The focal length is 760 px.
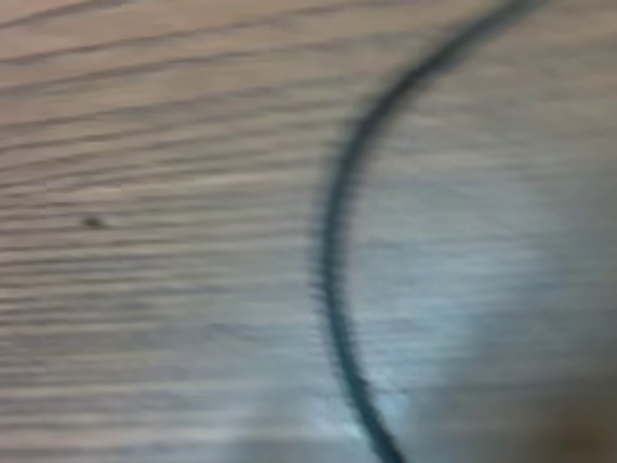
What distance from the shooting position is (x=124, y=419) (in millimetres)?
167

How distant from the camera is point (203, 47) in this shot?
185mm

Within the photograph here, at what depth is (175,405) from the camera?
16.5cm

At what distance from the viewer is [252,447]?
159 mm

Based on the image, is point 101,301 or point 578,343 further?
point 101,301

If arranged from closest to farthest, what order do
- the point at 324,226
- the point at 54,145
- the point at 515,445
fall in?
1. the point at 515,445
2. the point at 324,226
3. the point at 54,145

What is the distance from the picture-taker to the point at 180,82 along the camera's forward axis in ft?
0.605

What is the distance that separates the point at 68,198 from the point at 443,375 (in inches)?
3.75

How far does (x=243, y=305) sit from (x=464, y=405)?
52mm

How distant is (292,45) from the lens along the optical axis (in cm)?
18.0

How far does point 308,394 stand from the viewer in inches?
6.26

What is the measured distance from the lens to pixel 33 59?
19.5 cm

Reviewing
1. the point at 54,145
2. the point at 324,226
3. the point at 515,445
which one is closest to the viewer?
the point at 515,445

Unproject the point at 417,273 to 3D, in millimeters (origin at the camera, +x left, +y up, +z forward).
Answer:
(-24, -9, 160)

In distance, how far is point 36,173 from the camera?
0.613ft

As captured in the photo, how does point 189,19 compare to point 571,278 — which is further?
point 189,19

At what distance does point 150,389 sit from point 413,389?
0.057 meters

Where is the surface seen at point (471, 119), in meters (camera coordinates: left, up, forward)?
(-0.037, 0.025, 0.166)

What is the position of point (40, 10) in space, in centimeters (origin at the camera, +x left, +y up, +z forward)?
(6.5, 5.4, 19.8)

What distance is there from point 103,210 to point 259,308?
4.4 centimetres

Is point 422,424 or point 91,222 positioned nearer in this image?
point 422,424

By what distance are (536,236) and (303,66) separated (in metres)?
0.067

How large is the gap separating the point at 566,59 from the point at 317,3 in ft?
0.196
